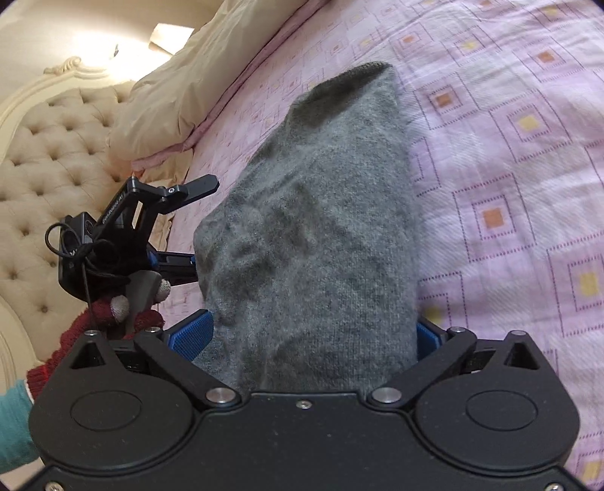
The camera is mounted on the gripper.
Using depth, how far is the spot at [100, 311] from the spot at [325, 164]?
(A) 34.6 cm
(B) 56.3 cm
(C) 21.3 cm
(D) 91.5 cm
(C)

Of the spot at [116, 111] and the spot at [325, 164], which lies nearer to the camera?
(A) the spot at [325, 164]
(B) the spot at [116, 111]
(A)

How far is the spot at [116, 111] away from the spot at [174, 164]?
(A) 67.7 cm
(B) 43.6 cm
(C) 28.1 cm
(A)

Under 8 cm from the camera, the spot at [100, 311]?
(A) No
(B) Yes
(A)

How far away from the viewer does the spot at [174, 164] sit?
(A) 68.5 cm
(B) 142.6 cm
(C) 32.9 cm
(A)

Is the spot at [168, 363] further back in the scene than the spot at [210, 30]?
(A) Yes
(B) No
(B)

